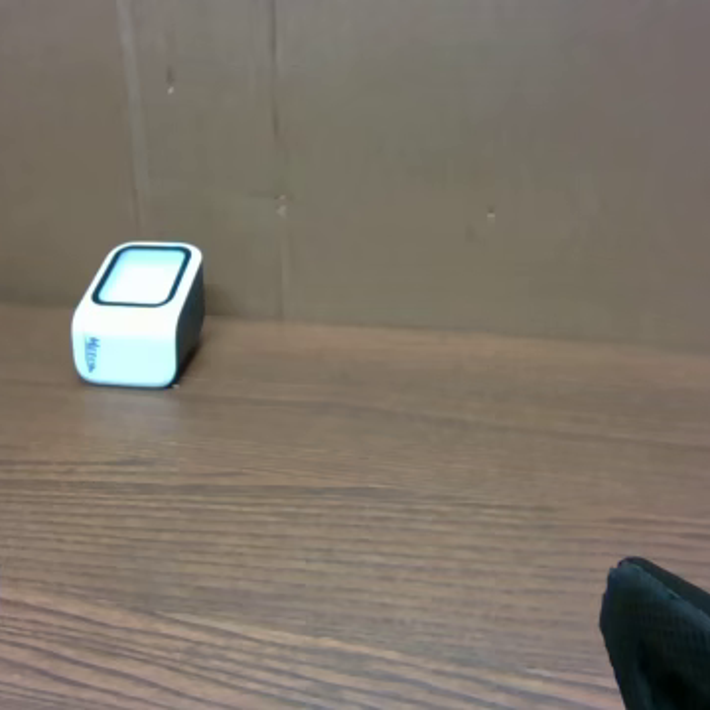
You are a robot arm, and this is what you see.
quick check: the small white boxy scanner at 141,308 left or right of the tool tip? left
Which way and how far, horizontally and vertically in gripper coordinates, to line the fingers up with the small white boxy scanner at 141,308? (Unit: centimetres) 13.2 to the left / 11.3 down
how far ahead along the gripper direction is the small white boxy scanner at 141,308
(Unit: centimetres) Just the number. 41.4
